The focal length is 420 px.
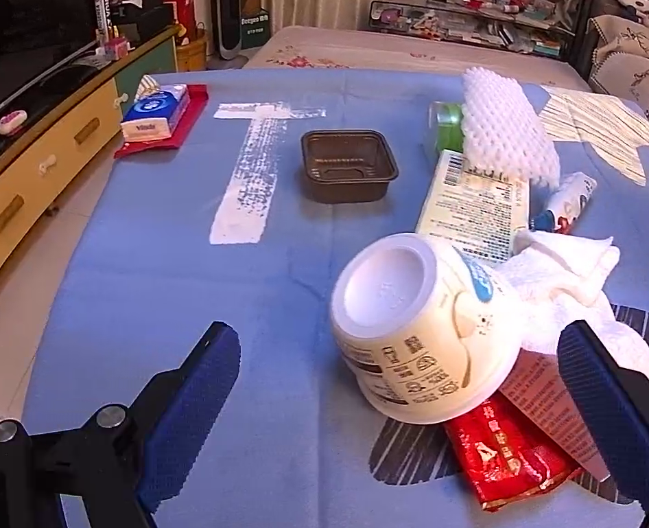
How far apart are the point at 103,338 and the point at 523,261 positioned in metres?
0.259

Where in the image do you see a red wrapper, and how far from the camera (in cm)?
(508, 458), 18.1 cm

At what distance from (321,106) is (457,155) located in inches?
6.85

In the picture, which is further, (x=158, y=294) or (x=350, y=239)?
(x=350, y=239)

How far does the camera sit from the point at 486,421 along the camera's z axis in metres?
0.194

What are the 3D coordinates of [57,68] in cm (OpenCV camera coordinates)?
(-120.4, -77.8, 141.9)

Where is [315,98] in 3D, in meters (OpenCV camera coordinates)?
(-0.013, -0.176, 0.429)

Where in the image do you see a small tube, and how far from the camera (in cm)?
[566,200], 28.0 cm

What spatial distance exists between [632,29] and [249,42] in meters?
2.241

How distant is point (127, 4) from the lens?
154.8 cm

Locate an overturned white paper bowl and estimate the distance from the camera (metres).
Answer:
(418, 334), 0.160 metres

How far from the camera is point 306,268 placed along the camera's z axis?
0.281m

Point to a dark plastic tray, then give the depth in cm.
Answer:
(350, 166), 34.8 cm

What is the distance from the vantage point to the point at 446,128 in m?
0.328

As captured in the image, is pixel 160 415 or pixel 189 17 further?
pixel 189 17

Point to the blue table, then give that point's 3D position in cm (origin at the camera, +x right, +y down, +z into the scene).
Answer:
(123, 314), at (-13.3, 3.5, 25.5)

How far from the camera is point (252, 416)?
0.698 feet

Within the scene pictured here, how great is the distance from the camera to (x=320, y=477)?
7.49 inches

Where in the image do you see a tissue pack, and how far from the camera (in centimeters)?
(158, 111), 37.4 centimeters

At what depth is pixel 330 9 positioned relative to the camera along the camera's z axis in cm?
245.5

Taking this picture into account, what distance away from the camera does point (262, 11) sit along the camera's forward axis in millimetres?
2449

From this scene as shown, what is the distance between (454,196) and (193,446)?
24.7 cm

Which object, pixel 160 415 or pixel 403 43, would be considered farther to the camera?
pixel 403 43
